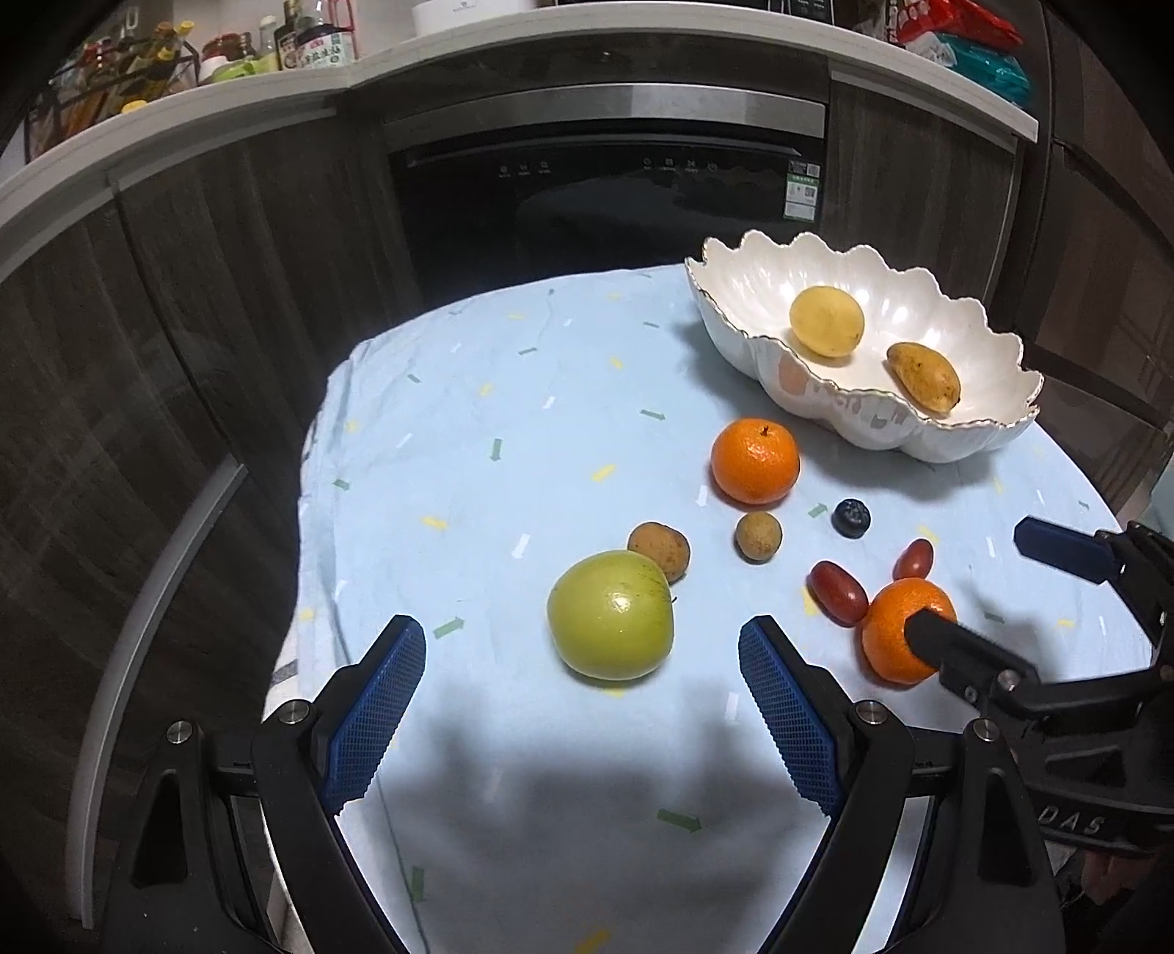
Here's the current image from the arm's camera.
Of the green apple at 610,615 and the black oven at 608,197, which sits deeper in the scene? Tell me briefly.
Looks like the black oven.
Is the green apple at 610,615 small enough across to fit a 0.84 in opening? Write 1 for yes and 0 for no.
0
